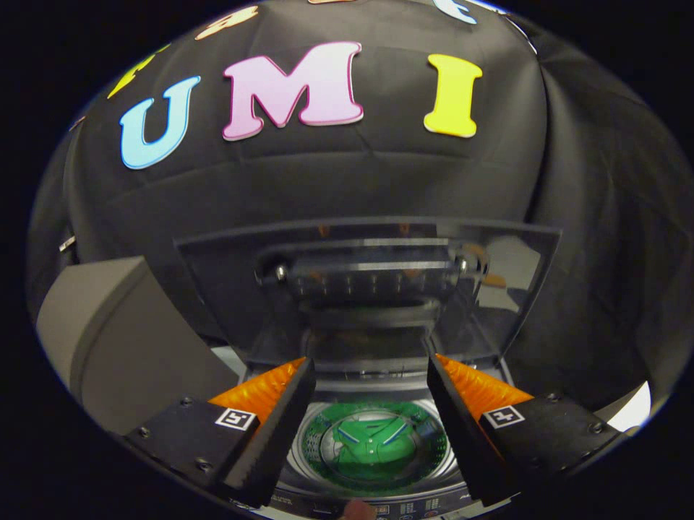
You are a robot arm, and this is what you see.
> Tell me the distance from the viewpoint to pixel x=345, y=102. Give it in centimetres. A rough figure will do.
44 centimetres
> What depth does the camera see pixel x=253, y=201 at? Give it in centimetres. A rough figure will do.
58 centimetres
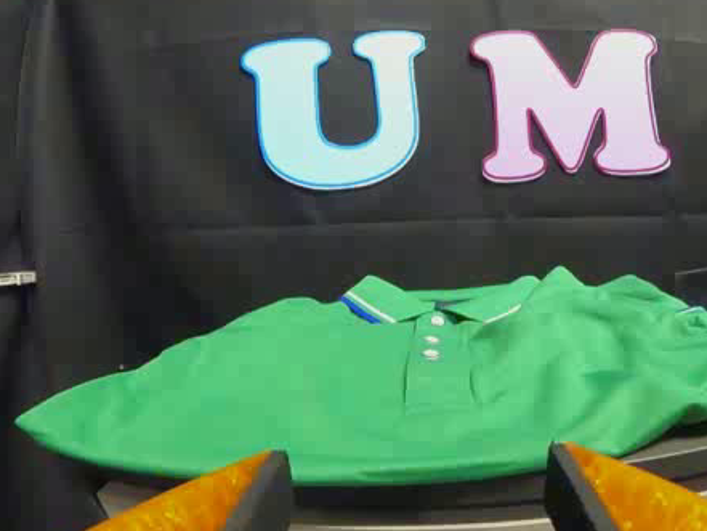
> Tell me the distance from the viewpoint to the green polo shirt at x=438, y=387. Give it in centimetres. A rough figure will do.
27 centimetres
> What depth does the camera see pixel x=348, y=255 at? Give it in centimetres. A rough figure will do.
93 centimetres
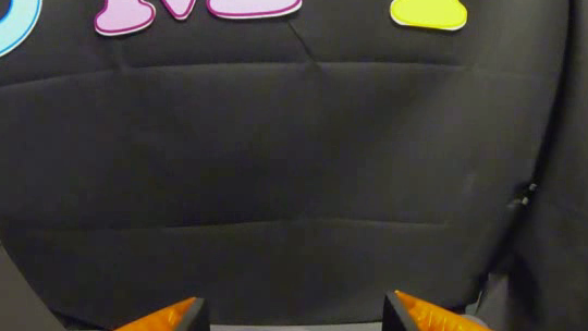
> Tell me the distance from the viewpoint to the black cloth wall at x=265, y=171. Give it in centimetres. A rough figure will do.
65 centimetres
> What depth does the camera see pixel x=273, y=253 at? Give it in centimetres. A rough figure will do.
74 centimetres
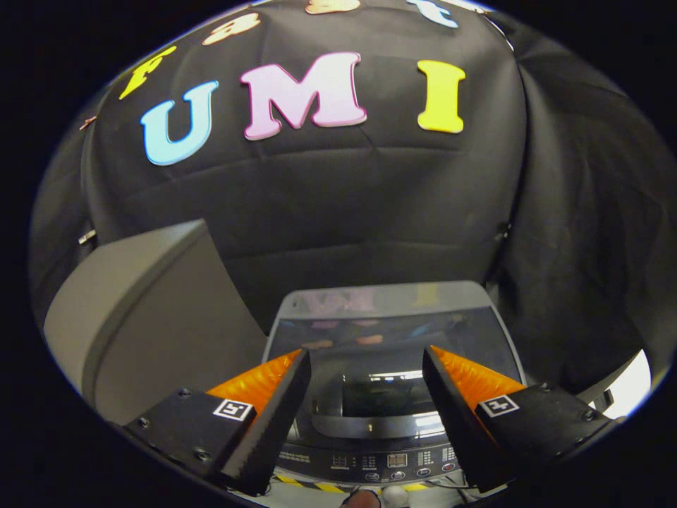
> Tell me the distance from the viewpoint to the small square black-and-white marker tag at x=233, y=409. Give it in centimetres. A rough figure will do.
6 centimetres
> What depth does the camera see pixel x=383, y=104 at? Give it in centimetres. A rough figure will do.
51 centimetres
